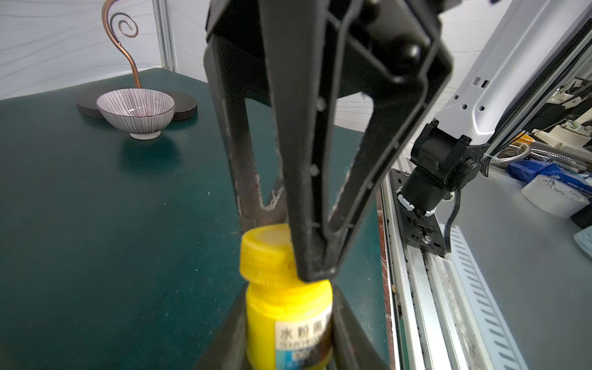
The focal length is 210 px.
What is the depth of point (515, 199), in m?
0.50
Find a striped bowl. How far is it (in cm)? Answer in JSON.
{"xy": [136, 118], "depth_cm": 32.1}
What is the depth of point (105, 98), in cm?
34.7
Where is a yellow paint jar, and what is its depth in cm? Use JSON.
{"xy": [288, 307], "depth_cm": 6.9}
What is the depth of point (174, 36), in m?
0.66
